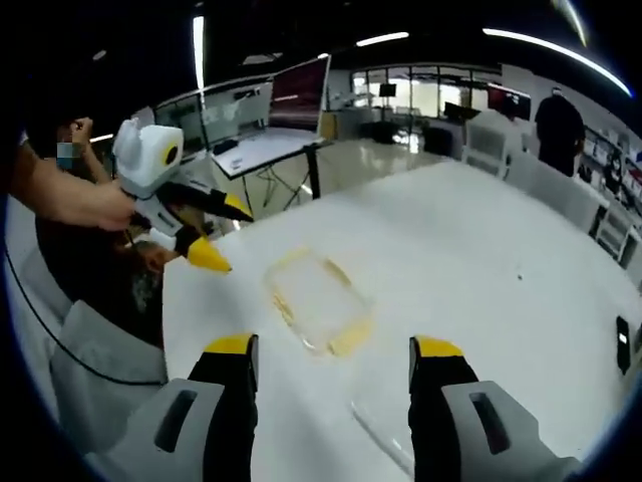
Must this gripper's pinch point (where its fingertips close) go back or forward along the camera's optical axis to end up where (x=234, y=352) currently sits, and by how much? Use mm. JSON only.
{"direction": "back", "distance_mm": 45}

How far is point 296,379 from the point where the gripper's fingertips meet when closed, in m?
0.143

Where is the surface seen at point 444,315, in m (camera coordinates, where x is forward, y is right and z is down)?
(0.260, 0.166, 0.103)

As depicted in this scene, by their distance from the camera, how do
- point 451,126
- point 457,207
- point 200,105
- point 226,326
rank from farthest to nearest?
1. point 200,105
2. point 451,126
3. point 457,207
4. point 226,326

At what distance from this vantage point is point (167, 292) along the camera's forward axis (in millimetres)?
325

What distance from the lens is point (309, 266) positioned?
1.189 ft

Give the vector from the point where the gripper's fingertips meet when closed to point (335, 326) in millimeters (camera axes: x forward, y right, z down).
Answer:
(140, -3, 55)

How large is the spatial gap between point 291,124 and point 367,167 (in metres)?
2.733

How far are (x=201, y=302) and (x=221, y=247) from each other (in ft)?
0.502

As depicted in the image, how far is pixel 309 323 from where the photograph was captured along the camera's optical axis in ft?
0.901

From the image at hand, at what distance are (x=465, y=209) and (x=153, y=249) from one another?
3.219 feet

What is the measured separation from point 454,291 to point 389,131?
193.23 inches

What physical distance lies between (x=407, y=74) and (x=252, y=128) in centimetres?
413.7

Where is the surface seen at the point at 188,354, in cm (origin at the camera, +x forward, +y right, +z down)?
(22.9, -20.6, 16.2)

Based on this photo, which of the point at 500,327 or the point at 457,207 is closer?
the point at 500,327

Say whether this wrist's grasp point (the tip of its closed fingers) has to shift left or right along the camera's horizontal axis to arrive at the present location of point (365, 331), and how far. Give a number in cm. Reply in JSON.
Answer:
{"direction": "right", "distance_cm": 3.6}

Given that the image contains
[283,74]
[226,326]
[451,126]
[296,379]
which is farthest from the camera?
[451,126]

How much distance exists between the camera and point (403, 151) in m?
3.880

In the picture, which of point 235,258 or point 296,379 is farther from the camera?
point 235,258

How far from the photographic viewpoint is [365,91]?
14.480ft

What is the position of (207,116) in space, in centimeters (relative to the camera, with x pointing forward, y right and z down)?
(388.2, -297.7, -310.0)

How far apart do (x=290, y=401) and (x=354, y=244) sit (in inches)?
11.45

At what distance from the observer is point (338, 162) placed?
10.909 ft

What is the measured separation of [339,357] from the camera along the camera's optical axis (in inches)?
9.16

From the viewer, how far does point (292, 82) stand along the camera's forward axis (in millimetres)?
516

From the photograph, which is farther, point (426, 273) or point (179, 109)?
point (179, 109)

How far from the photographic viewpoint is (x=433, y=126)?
362.4 centimetres
